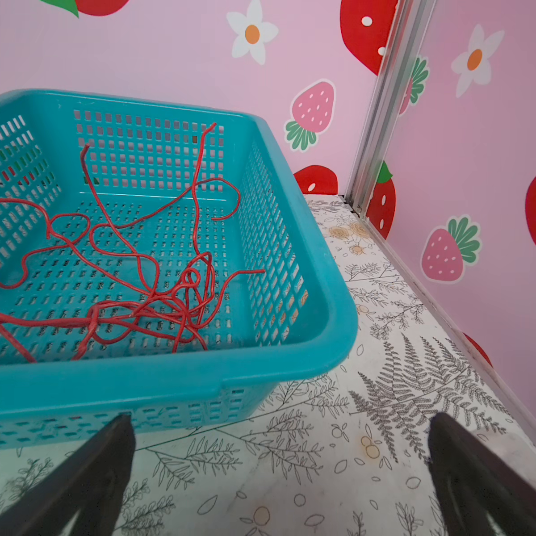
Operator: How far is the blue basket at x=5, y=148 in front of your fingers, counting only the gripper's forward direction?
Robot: Roughly 22.2 cm.
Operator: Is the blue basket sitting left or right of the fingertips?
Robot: Left, as far as I can tell.
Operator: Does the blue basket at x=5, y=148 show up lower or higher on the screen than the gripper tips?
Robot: The blue basket at x=5, y=148 is higher in the photo.
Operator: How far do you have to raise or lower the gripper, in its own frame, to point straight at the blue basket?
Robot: 5.1 cm up relative to the gripper axis.
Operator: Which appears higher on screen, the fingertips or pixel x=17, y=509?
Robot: In the frame, the fingertips appear higher than pixel x=17, y=509.
